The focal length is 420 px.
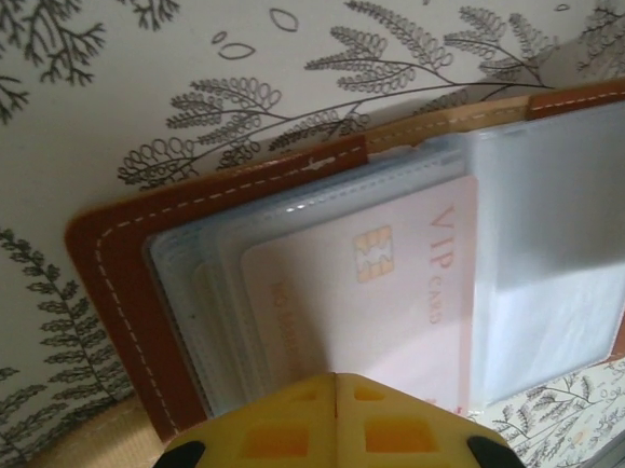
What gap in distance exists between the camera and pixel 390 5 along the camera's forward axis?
0.082 metres

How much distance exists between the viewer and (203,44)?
0.070 metres

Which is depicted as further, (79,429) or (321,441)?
(79,429)

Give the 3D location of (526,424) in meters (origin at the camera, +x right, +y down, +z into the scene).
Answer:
(0.100, 0.089, 0.191)

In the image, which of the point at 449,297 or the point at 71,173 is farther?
the point at 449,297

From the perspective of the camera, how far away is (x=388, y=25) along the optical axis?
0.083 metres

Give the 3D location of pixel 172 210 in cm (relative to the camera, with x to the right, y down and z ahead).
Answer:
(-2.4, -0.4, 7.4)

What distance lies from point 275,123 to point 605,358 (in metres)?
0.151

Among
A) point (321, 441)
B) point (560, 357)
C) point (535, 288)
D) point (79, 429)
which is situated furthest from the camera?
point (560, 357)

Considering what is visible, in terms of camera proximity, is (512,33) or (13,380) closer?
(13,380)

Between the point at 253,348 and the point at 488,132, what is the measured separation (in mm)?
70

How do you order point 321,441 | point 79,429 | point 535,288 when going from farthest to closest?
point 535,288 > point 79,429 > point 321,441

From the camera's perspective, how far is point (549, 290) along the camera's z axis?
12.0 centimetres

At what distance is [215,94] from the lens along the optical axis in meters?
0.074

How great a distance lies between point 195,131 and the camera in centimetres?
7.4

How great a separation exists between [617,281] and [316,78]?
0.384 ft

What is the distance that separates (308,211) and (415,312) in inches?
1.53

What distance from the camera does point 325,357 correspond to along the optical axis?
3.66 inches

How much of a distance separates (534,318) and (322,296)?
2.97 inches

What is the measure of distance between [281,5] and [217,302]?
0.054 meters

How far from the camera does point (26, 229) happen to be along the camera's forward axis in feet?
0.224

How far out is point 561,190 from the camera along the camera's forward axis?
10.6cm

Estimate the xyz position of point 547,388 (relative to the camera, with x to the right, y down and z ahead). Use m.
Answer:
(0.108, 0.071, 0.187)
